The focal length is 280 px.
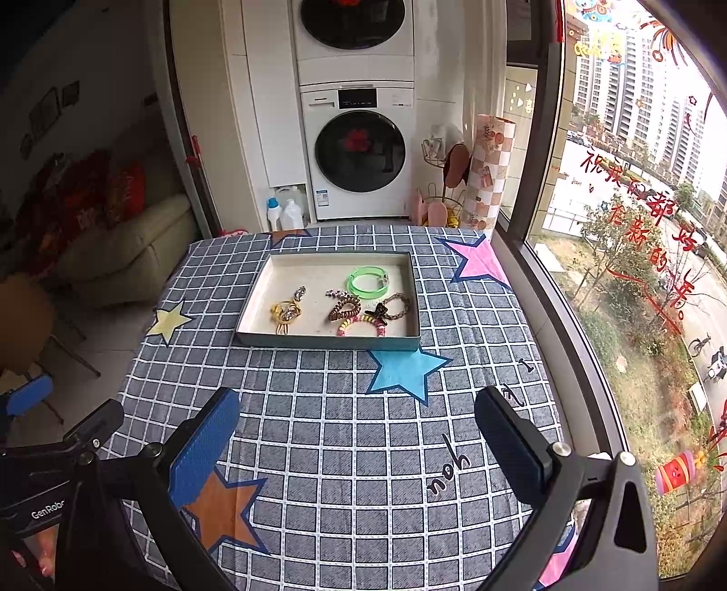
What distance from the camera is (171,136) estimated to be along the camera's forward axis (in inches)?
37.54

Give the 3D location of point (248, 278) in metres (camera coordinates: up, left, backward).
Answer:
(0.067, 0.228, -0.562)

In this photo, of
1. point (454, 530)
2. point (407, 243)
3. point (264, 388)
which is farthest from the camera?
point (407, 243)

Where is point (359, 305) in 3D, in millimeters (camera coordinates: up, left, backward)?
(9, -6, -477)

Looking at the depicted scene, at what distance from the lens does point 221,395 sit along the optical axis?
0.326 ft

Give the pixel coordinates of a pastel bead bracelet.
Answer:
(361,325)

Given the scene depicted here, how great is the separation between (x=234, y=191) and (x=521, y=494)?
4.808 feet

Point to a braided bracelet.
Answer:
[397,306]

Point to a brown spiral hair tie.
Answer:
[341, 310]

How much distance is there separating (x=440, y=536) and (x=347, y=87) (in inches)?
64.29

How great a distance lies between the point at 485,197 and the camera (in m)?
1.061

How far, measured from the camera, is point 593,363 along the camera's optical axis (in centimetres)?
74.9

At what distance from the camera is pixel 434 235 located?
0.631 meters

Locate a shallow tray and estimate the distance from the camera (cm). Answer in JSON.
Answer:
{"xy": [255, 309], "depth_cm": 49.0}

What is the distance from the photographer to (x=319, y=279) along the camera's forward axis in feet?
1.773

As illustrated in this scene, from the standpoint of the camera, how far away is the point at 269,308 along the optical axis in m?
0.496

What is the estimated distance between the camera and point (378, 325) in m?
0.453

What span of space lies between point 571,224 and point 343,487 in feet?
4.368

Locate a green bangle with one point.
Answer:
(367,282)

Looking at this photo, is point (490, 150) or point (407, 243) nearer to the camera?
point (407, 243)

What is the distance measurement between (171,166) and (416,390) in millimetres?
1602

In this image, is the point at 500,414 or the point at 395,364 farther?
the point at 395,364
